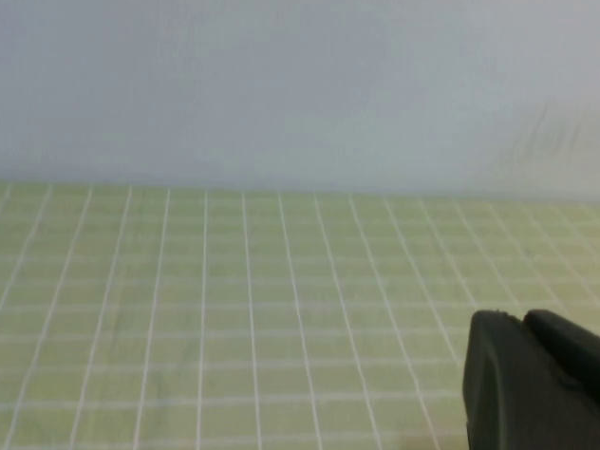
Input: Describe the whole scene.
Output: A flat greenish surface marked with a grid of pale lines stretches toward a plain bluish-grey backdrop. A dark object, probably part of the gripper, pokes in at the lower right corner. The picture is somewhat blurry, and nothing else stands out on the surface.
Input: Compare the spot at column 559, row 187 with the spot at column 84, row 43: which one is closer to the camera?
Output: The spot at column 84, row 43
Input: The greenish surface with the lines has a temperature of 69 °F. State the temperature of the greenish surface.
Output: 69 °F
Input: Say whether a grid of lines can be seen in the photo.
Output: Yes, pale lines form a grid across the greenish surface.
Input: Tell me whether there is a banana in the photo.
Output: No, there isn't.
